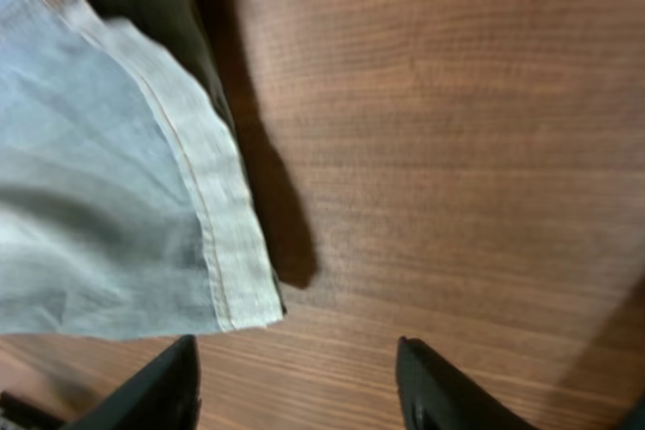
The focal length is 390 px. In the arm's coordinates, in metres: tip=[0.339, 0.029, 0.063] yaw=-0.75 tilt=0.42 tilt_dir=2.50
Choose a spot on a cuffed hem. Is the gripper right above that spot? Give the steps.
Cuffed hem: at (221, 203)
Going straight down, the gripper lands at: (385, 217)
Gap right in the image ≈ -0.071 m
Gap up in the image ≈ -0.001 m
Image right, in the arm's axes = (cos(yaw), sin(yaw)) = (cos(-0.75), sin(-0.75)) = (0.732, -0.682)
Image up, in the arm's axes = (-sin(yaw), cos(yaw)) = (0.682, 0.732)
Move = gap right × image right + gap up × image up = -0.071 × (0.732, -0.682) + (-0.001) × (0.682, 0.732) = (-0.053, 0.048) m
Target = tip + move = (0.339, 0.029) + (-0.053, 0.048) = (0.286, 0.077) m
Length of the move = √((-0.053)² + 0.048²) = 0.072 m
Lined up (within 0.02 m)? 0.072 ≥ 0.02, so no
